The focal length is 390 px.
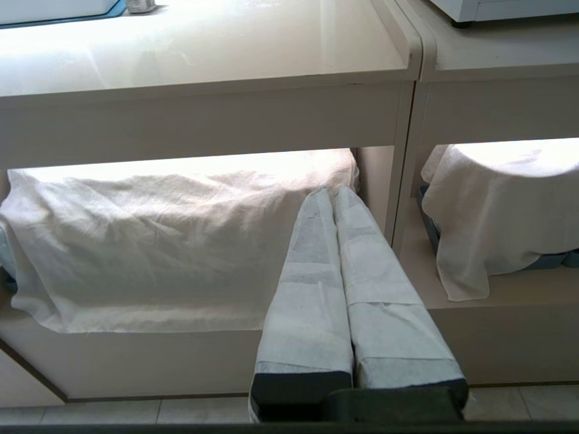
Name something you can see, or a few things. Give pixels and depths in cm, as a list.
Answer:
- white cloth (165, 241): 79.6 cm

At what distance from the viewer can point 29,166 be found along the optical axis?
0.552 meters

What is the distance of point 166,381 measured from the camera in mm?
1016

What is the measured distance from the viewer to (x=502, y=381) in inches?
40.44

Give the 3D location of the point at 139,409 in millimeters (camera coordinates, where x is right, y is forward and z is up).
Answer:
(-415, 1091, -534)

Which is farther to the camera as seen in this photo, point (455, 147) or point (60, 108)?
point (455, 147)

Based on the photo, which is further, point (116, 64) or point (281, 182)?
point (281, 182)

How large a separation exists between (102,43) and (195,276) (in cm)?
45.1

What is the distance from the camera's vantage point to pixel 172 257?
80.7cm

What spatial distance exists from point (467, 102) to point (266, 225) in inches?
16.52

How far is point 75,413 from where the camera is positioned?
1.095 metres

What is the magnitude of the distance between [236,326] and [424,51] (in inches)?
24.36

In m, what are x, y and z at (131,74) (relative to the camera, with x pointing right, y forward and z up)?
(-0.196, 0.498, 0.178)

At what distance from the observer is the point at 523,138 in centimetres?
51.4

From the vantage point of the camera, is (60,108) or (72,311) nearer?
(60,108)

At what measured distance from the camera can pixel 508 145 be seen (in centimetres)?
75.0

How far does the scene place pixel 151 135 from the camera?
1.688 ft

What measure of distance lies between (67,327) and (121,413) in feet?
1.309
